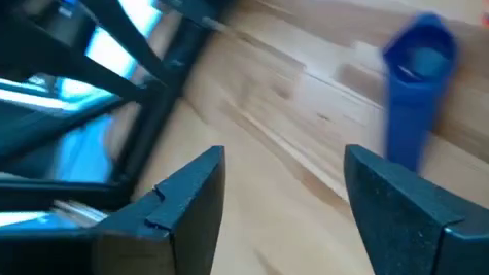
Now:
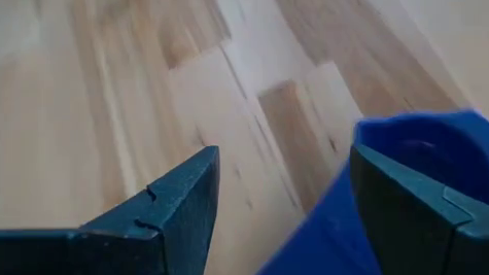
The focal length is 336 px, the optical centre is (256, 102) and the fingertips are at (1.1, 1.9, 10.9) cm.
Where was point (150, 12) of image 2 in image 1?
[261, 81]
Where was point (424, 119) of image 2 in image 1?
[409, 31]
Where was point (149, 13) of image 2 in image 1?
[261, 82]
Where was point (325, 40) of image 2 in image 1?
[349, 34]
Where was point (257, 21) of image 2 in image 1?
[313, 49]
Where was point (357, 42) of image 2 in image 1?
[363, 24]
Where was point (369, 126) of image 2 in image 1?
[388, 52]
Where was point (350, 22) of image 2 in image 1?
[354, 19]
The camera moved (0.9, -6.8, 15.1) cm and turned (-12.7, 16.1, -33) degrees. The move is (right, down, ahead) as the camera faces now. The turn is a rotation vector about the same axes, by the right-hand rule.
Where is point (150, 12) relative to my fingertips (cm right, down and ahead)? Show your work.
Match in image 1: (261, 81)
Lens distortion: small
With the camera's turn undone = (261, 81) rotated by (12.7, -16.1, 33) degrees = (202, -15)
Shift in x = 202 − 150 = 52 px
Pixels from centre = 202 − 256 = -54 px
Depth = (focal length × move right − pixels from centre × move ahead) ÷ shift = (336 × 0.9 − (-54) × 15.1) ÷ 52 = (302.4 − (-815.4)) ÷ 52 = 1117.8 ÷ 52 = 21.5 cm
Right of the camera = (x − centre x) × depth ÷ focal length = (150 − 256) × 21.5 ÷ 336 = -6.8 cm
Down from the camera = (y − centre y) × depth ÷ focal length = (12 − 102) × 21.5 ÷ 336 = -5.8 cm
Offset = (right, down, depth) − fingertips = (-6.8, -5.8, 21.5) − (1.1, 1.9, 10.9) = (-7.9, -7.7, 10.6) cm
If I closed now, would that point be between the fingertips? no
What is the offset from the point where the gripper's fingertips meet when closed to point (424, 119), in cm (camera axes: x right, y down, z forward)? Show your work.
Match in image 1: (409, 31)
Lens distortion: small
With the camera's turn undone = (409, 31) rotated by (12.7, -16.1, 33) degrees = (347, 30)
Shift in y = 30 − 119 = -89 px
Pixels from centre = 30 − 102 = -72 px
Depth = (focal length × move down − pixels from centre × move ahead) ÷ shift = (336 × (-6.8) − (-72) × 15.1) ÷ (-89) = (-2284.8 − (-1087.2)) ÷ (-89) = -1197.6 ÷ (-89) = 13.5 cm
Right of the camera = (x − centre x) × depth ÷ focal length = (424 − 256) × 13.5 ÷ 336 = 6.8 cm
Down from the camera = (y − centre y) × depth ÷ focal length = (119 − 102) × 13.5 ÷ 336 = 0.7 cm
Offset = (right, down, depth) − fingertips = (6.8, 0.7, 13.5) − (1.1, 1.9, 10.9) = (5.7, -1.2, 2.6) cm
If I closed now, would that point be between the fingertips? no
